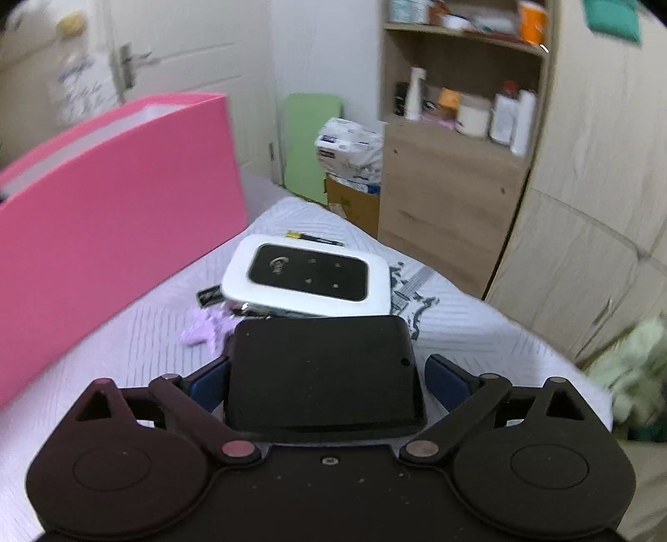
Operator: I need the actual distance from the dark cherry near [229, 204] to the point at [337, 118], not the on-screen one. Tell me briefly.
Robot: This photo doesn't show any dark cherry.
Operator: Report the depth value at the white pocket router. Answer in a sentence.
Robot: The camera depth at the white pocket router is 187 mm.
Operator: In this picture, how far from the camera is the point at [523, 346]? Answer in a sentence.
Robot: The distance from the camera to the point at [523, 346] is 168 mm.
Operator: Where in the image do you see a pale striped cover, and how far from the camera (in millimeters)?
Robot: [479, 333], 177 mm
